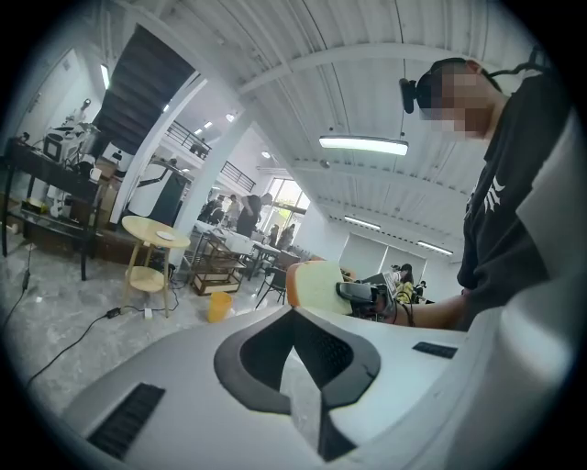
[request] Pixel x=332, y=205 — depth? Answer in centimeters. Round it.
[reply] About 406 cm
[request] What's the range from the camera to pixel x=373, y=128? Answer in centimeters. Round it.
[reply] About 132 cm
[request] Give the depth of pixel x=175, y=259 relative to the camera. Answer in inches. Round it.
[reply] About 56 in
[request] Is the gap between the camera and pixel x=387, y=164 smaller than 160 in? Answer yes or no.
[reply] Yes
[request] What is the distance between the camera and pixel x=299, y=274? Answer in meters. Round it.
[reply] About 0.18 m
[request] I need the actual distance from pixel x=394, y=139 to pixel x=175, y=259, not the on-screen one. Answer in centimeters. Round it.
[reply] About 293 cm
